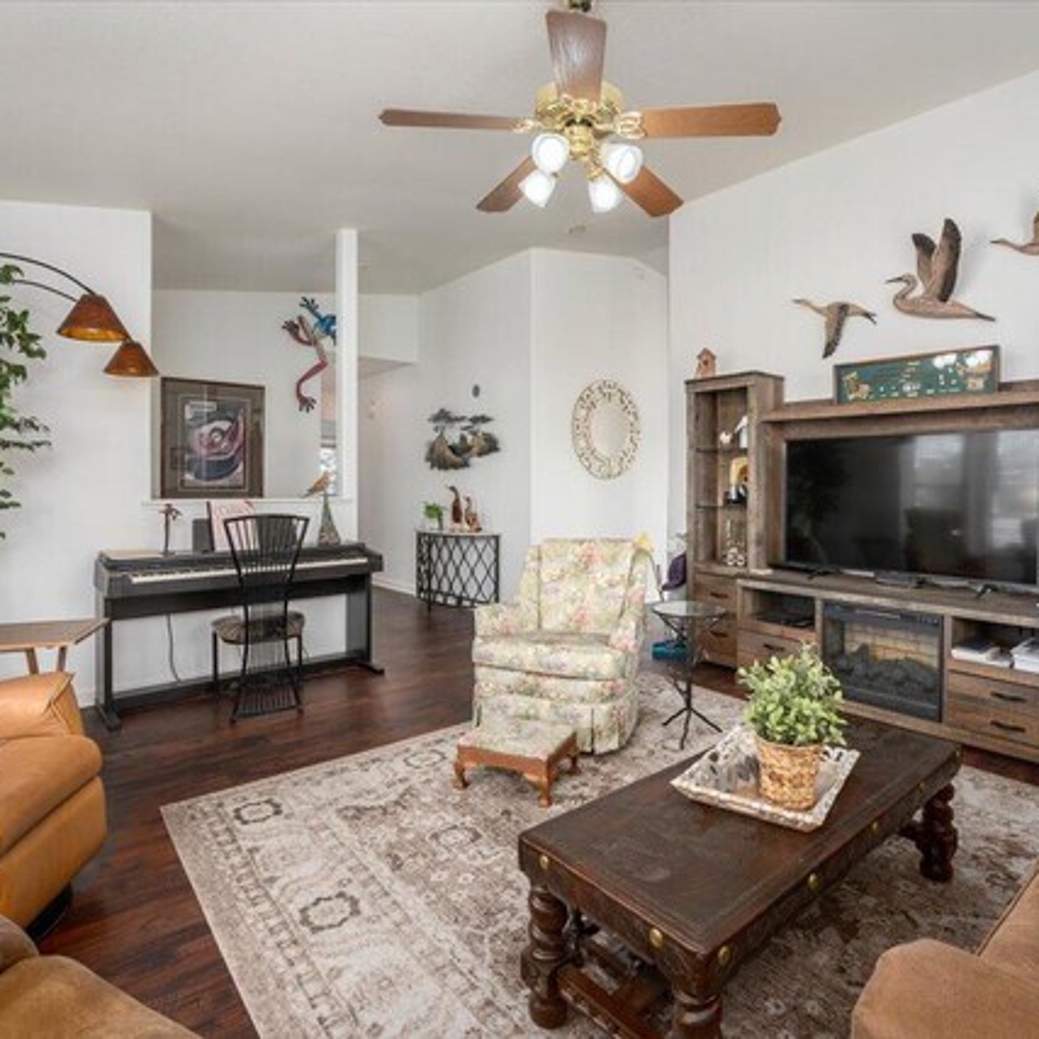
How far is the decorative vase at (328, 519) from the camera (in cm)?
448.0
